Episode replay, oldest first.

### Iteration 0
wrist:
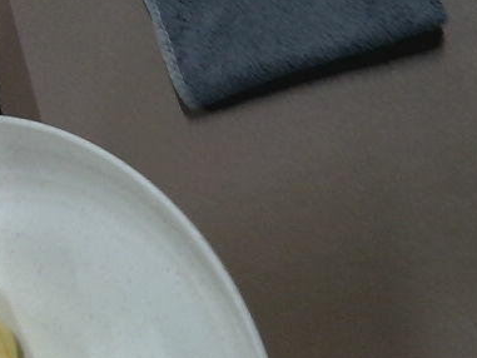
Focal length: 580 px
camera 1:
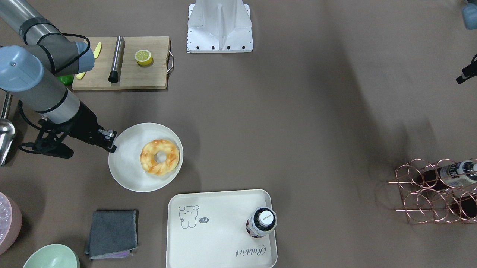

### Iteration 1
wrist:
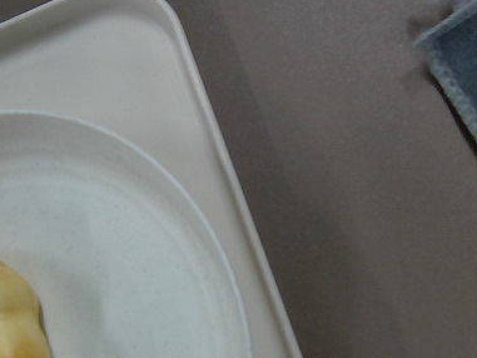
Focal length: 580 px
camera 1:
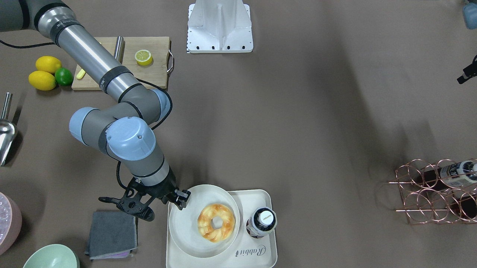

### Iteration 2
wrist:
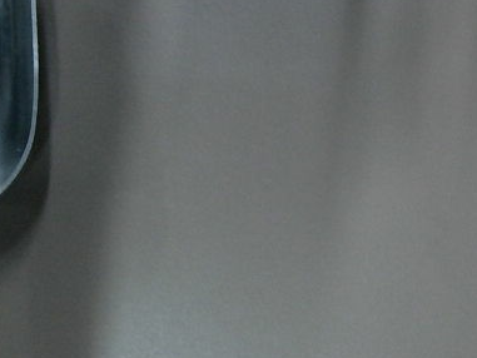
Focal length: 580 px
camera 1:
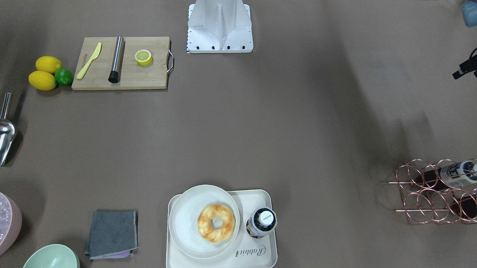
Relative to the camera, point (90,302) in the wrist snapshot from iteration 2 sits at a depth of 31.0 centimetres.
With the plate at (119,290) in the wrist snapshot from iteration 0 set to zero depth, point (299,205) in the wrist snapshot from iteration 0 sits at 7.8 centimetres.
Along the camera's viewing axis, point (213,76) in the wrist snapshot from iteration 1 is 24.3 centimetres out.
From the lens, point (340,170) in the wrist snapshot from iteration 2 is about 31.5 centimetres away.
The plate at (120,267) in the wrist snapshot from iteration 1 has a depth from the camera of 22.6 centimetres.
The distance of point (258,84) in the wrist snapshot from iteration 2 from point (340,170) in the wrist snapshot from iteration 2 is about 6.5 centimetres.
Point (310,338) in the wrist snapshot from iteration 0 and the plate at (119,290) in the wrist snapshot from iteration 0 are 11.0 centimetres apart.
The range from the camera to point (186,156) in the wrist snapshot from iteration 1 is 23.9 centimetres.
